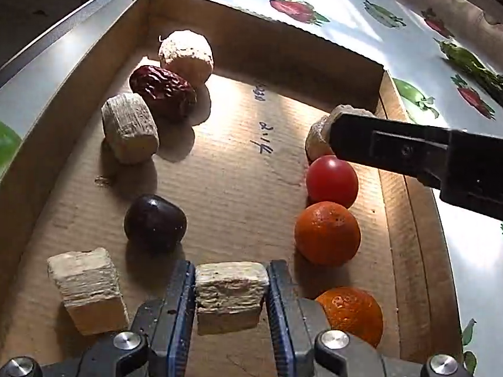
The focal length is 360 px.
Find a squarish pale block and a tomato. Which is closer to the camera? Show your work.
Squarish pale block: pixel (230, 295), depth ≈ 11.0 cm
Tomato: pixel (331, 180), depth ≈ 18.5 cm
Depths: 11.0 < 18.5
Closer: squarish pale block
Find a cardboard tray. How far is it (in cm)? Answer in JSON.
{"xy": [92, 75], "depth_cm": 19.1}
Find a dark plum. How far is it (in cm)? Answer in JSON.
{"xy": [154, 221], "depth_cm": 14.8}
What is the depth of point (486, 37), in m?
0.577
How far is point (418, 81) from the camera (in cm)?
36.7
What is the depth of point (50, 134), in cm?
15.5
